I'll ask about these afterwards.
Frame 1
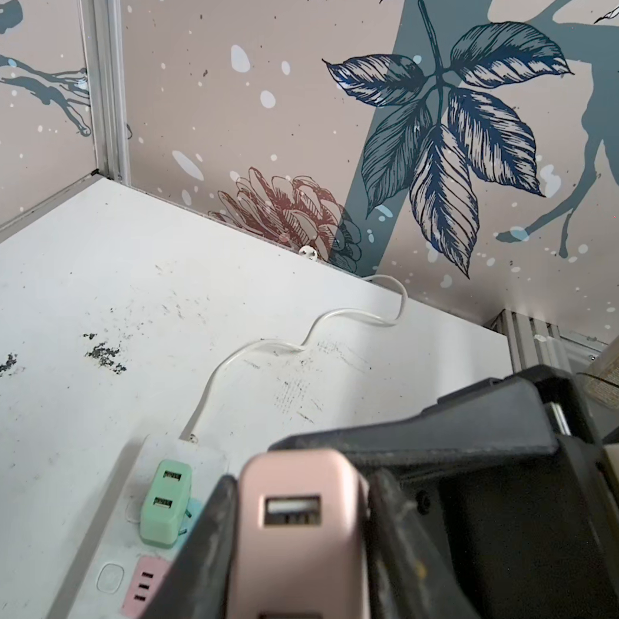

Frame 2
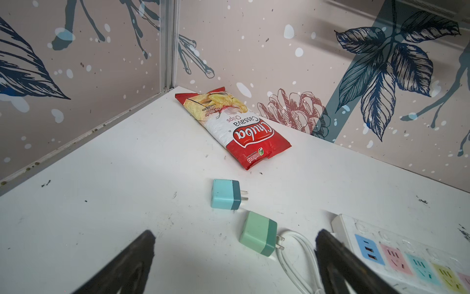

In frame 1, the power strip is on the left.
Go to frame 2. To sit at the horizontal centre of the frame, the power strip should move left.
